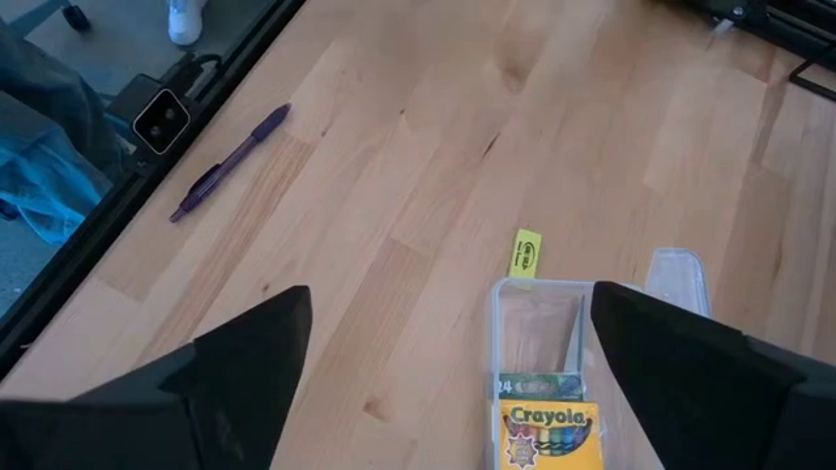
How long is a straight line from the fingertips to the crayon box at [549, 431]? 231 millimeters
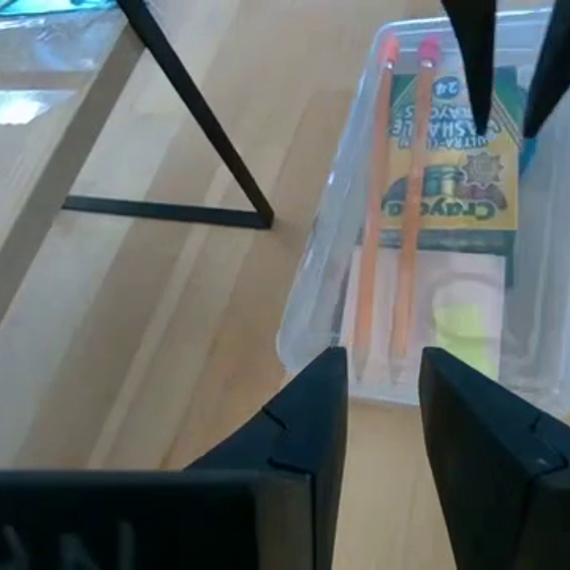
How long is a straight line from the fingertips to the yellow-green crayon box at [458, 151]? 186 millimeters
